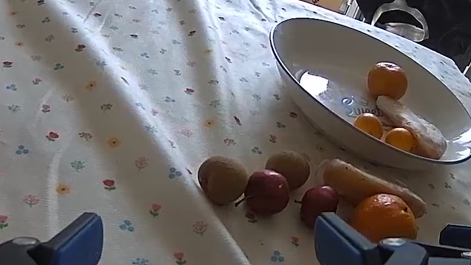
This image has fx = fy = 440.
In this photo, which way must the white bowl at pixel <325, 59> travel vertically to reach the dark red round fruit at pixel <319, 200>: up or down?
down
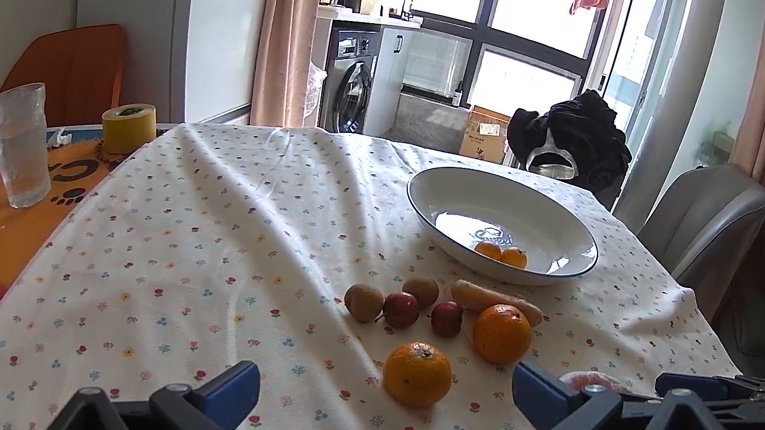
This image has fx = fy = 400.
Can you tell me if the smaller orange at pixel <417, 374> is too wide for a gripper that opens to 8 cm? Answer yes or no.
no
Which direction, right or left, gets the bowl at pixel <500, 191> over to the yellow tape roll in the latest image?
left
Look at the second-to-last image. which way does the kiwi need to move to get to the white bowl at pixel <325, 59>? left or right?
right
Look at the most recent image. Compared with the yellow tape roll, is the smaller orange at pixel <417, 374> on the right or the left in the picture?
right
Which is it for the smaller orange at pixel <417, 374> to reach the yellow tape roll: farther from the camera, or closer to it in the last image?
farther
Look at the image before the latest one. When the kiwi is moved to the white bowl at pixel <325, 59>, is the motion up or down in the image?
up
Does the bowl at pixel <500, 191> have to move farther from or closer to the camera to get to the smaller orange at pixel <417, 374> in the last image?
closer
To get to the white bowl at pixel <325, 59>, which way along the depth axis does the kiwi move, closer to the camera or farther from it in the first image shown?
farther
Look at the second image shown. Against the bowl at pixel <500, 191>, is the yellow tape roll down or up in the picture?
up
